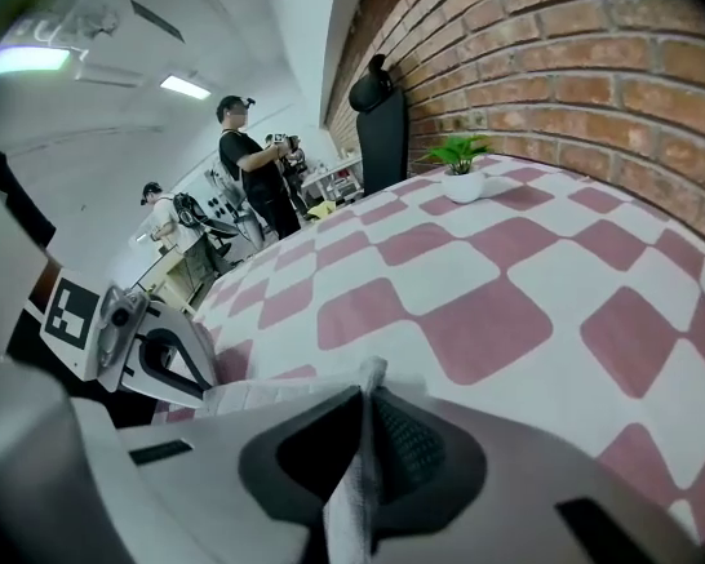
Tell me the distance between the camera and pixel (x=411, y=256).

20.8 centimetres.

I need to know: is pixel (x=198, y=294) over 700 centimetres from the camera? Answer yes or no.

No.

Distance, pixel (x=513, y=217) to pixel (x=198, y=294)?

400.1 centimetres.

Estimate the real-world distance between pixel (x=355, y=247) and pixel (x=519, y=205).

23.0 centimetres.

